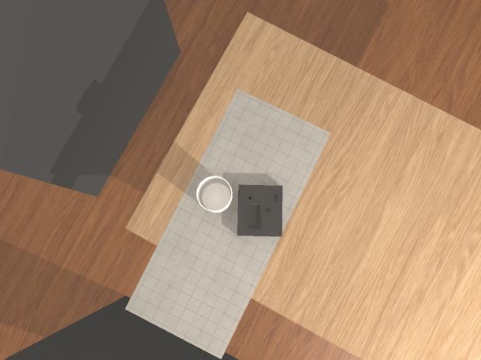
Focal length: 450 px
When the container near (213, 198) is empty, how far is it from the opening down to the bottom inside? 105 millimeters
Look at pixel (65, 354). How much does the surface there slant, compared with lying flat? 90 deg
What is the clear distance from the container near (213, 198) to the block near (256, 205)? 17 millimeters
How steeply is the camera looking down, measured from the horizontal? 83 deg
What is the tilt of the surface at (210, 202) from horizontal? 0 deg
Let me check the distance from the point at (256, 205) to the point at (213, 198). 121 millimeters
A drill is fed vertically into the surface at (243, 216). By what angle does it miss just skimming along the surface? 90 deg
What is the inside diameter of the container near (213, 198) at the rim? 86 millimeters
